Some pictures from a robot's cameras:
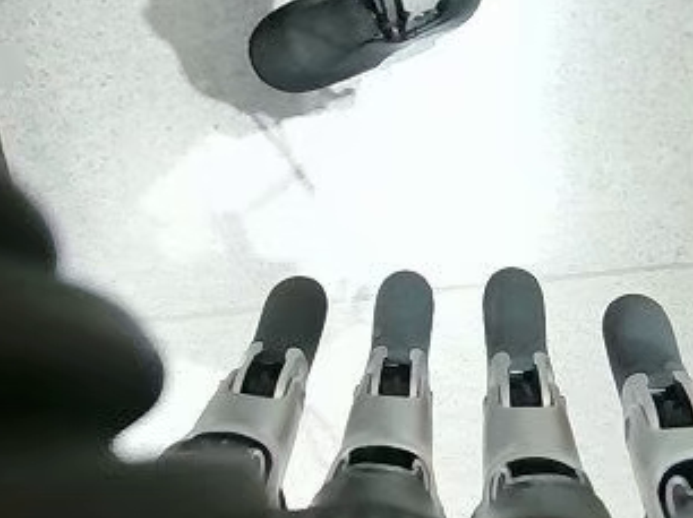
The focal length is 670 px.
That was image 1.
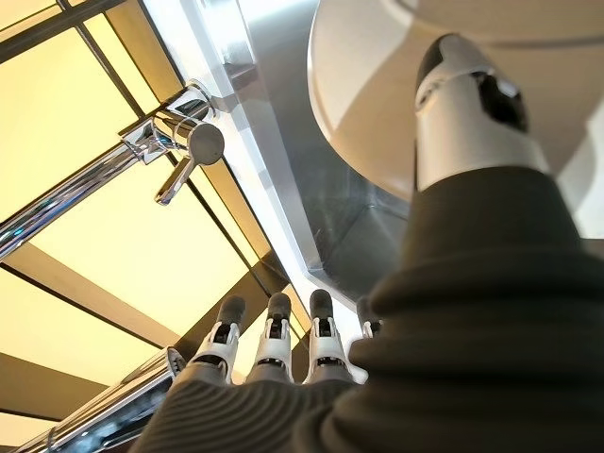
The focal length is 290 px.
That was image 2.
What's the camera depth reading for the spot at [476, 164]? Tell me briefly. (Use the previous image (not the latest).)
Close to 53.1 centimetres.

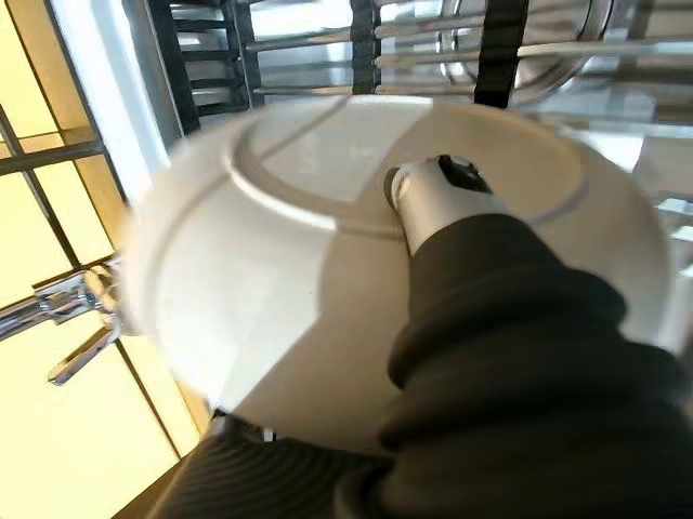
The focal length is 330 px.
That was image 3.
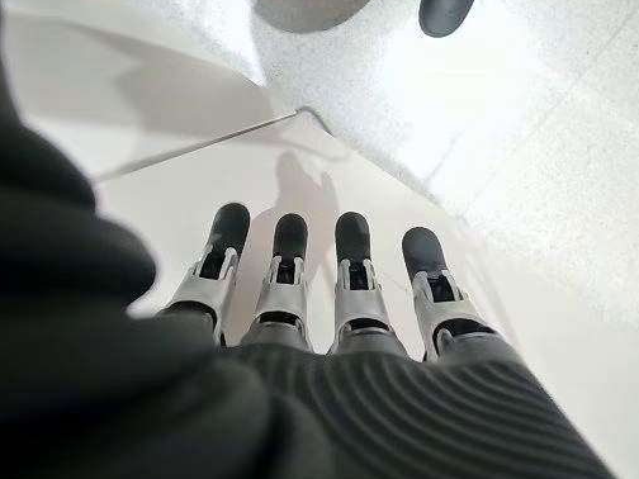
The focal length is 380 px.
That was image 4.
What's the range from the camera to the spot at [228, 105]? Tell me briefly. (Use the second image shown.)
About 32.3 centimetres from the camera.

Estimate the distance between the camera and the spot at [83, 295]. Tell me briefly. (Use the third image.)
29.4 centimetres or so.

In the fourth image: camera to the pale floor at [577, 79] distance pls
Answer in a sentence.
That's 51.8 centimetres.

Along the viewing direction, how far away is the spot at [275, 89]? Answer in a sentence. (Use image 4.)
It's about 55.6 centimetres away.

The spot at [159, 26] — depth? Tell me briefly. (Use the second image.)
29.4 centimetres, roughly.

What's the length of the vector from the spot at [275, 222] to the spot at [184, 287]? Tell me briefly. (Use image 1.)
Roughly 9.5 centimetres.

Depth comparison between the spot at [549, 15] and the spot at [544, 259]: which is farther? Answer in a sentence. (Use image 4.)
I'd go with the spot at [544, 259].

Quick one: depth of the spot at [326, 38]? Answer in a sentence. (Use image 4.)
The camera is 52.3 centimetres from the spot at [326, 38].

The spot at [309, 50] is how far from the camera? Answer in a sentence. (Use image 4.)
I'd say 53.0 centimetres.

